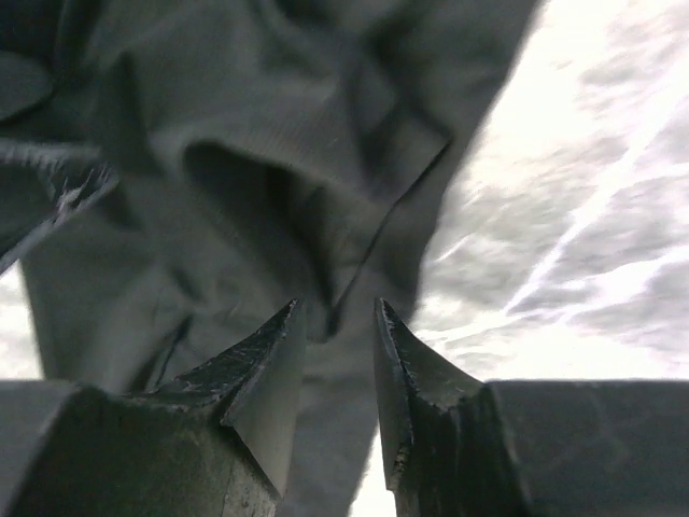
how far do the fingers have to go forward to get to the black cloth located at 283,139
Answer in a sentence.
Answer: Only counting the approach direction, the black cloth located at 283,139 is forward of the fingertip plane by 4.8 centimeters.
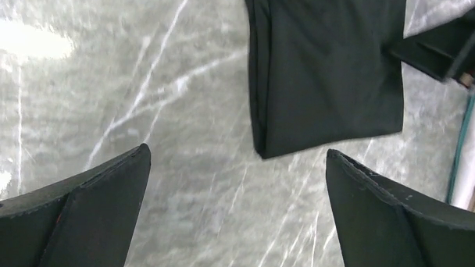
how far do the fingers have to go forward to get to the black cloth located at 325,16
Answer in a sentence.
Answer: Only counting the approach direction, the black cloth located at 325,16 is forward of the fingertip plane by 20.1 centimeters.
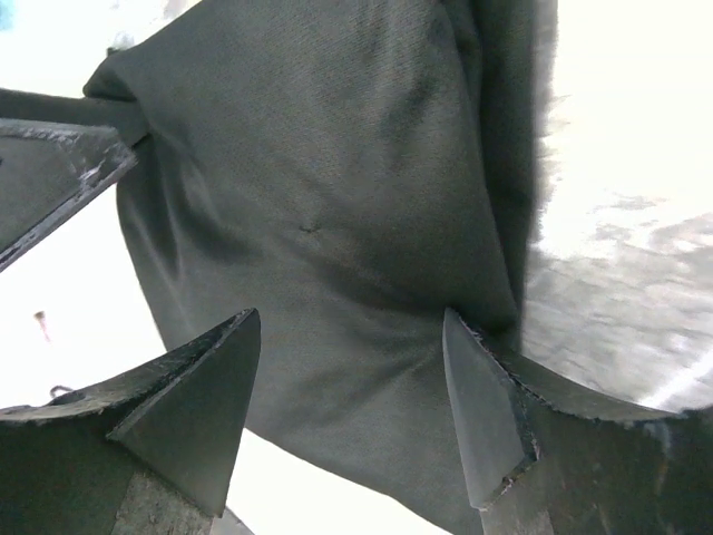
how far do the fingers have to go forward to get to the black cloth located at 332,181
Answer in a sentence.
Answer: Only counting the approach direction, the black cloth located at 332,181 is forward of the fingertip plane by 2.8 centimeters.
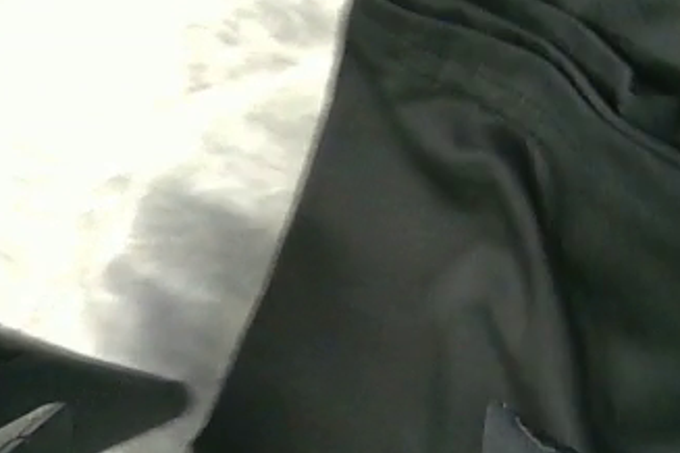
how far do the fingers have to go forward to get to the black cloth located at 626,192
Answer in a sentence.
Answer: Only counting the approach direction, the black cloth located at 626,192 is forward of the fingertip plane by 7.4 centimeters.
